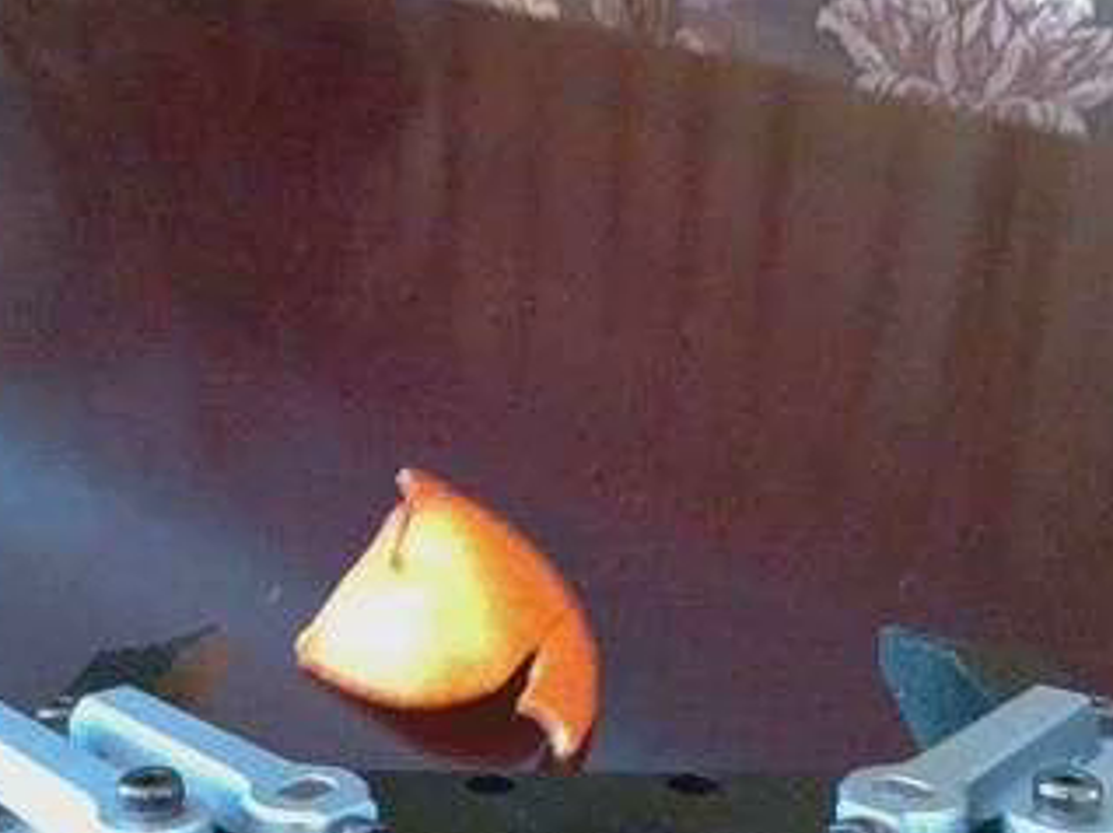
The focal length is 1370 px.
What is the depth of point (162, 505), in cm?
28.3
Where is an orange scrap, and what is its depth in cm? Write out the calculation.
Position in the image: (446, 617)
Edge pixels: (353, 565), (599, 705)
Span in the image = √((599 - 353)² + (705 - 565)²) = 283 px
Actual span ≈ 5.0 cm
Distance = focal length · actual span / span in the image = 1370 · 5.0 / 283 = 24.2 cm
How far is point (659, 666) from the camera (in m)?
0.244
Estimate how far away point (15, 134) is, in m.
0.441
